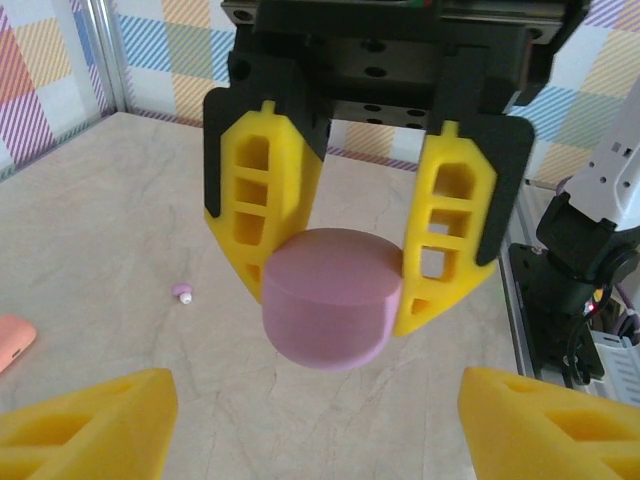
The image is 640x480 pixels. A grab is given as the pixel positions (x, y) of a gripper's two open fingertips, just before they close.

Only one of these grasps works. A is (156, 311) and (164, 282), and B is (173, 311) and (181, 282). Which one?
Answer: B

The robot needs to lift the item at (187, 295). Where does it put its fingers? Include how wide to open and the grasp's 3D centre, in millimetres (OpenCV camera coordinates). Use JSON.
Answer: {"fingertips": [[176, 275], [189, 319]], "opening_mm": 67, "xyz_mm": [-143, 60, 428]}

